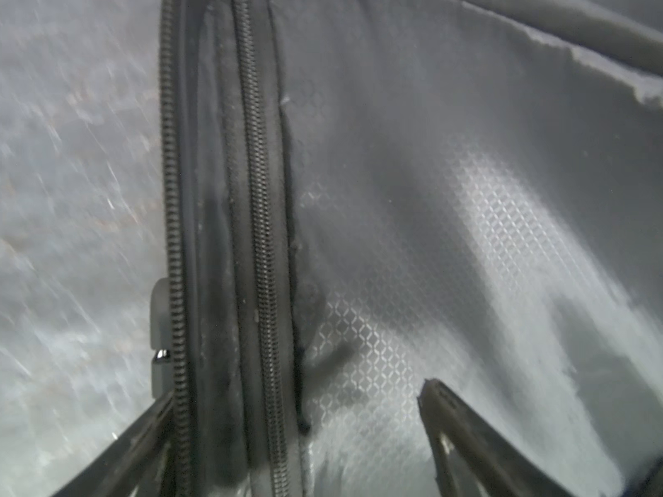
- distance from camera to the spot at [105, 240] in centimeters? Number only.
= 14.5
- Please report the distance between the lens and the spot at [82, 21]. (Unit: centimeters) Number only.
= 13.8
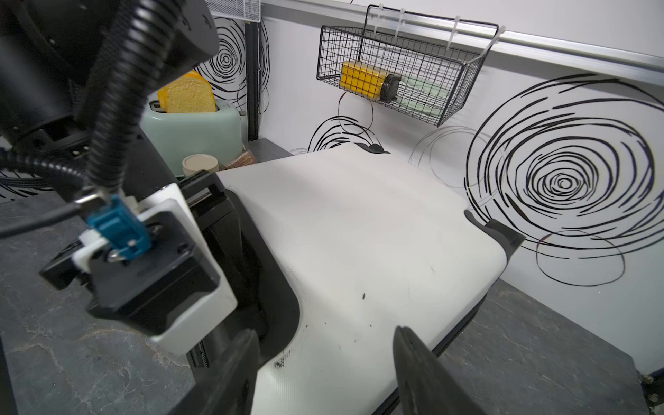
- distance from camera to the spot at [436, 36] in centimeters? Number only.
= 44.2
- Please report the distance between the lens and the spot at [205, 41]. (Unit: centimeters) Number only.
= 12.1
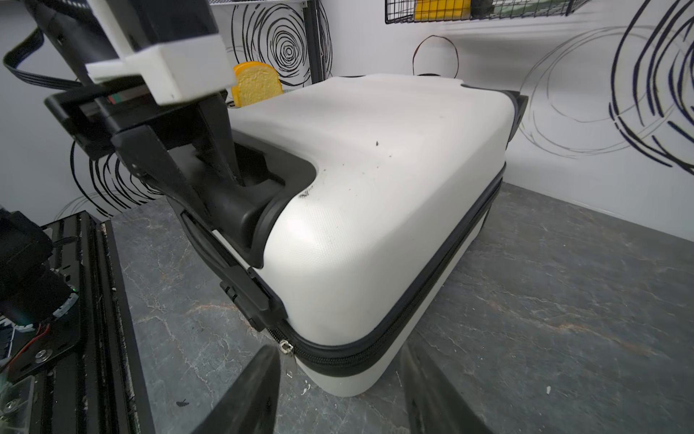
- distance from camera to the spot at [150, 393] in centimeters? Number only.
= 28.1
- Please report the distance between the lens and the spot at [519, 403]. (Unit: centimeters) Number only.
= 24.7
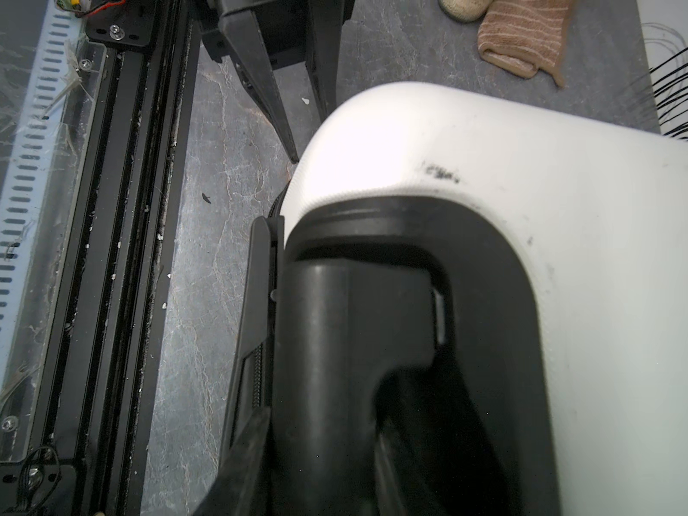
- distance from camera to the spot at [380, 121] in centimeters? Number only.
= 9.4
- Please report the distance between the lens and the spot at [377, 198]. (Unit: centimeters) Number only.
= 8.0
